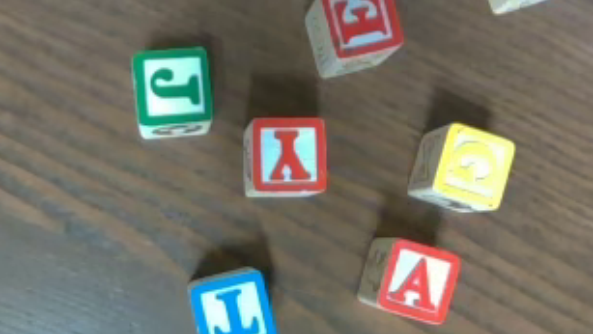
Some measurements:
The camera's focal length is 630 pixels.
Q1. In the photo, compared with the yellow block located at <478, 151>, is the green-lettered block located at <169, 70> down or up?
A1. up

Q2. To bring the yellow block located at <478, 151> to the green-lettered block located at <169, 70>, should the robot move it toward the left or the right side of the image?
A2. left

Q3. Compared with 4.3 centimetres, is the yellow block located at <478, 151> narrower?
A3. yes

